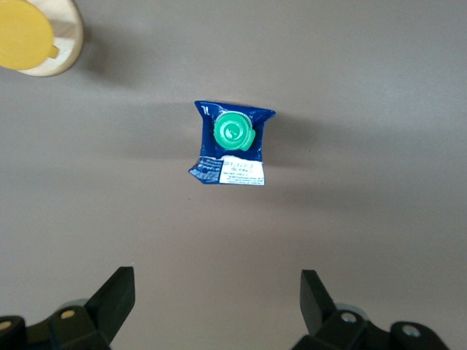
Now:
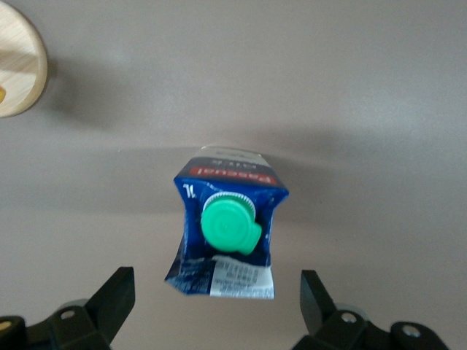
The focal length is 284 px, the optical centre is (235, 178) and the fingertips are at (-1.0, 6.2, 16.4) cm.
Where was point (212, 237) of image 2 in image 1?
[221, 140]
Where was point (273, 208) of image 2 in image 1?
[264, 121]
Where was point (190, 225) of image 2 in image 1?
[206, 134]
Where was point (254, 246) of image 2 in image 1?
[250, 144]
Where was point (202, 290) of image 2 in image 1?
[214, 179]
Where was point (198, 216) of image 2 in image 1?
[212, 128]
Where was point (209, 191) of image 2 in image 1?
[219, 110]
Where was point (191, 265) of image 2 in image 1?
[206, 161]
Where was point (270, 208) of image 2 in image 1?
[262, 122]
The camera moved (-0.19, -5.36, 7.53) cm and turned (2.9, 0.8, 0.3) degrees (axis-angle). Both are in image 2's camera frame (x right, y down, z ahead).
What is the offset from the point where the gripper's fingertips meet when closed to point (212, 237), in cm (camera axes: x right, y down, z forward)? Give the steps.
Match in image 1: (221, 140)
Lens distortion: small
With the camera's turn undone = (221, 140) rotated by (-2.9, -0.8, -0.3) degrees = (217, 155)
Disparity in y = 155 - 237 = -82 px
Pixels from centre = 155 - 178 = -23 px
Depth = (focal length * move down - pixels from centre * move ahead) / disparity = (284 * (-5.36) - (-23) * 7.53) / (-82) = (-1522.24 - (-173.19)) / (-82) = -1349.05 / (-82) = 16.5 cm
Right of the camera = (x - centre x) * depth / focal length = (212 - 235) * 16.5 / 284 = -1.3 cm
Down from the camera = (y - centre y) * depth / focal length = (237 - 178) * 16.5 / 284 = 3.4 cm
From the fingertips = (right, down, depth) - fingertips = (-1.3, 3.4, 16.5) - (-1.0, 6.2, 16.4) = (-0.3, -2.8, 0.1) cm
Between the fingers? no
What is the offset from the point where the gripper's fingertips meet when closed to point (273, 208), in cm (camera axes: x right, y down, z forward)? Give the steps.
Match in image 1: (264, 121)
Lens distortion: small
With the camera's turn undone = (264, 121) rotated by (-2.9, -0.8, -0.3) degrees = (260, 136)
Disparity in y = 136 - 208 = -72 px
Pixels from centre = 136 - 178 = -42 px
Depth = (focal length * move down - pixels from centre * move ahead) / disparity = (284 * (-5.36) - (-42) * 7.53) / (-72) = (-1522.24 - (-316.26)) / (-72) = -1205.98 / (-72) = 16.7 cm
Right of the camera = (x - centre x) * depth / focal length = (273 - 235) * 16.7 / 284 = 2.2 cm
Down from the camera = (y - centre y) * depth / focal length = (208 - 178) * 16.7 / 284 = 1.8 cm
From the fingertips = (right, down, depth) - fingertips = (2.2, 1.8, 16.7) - (-1.0, 6.2, 16.4) = (3.2, -4.4, 0.3) cm
Between the fingers? no
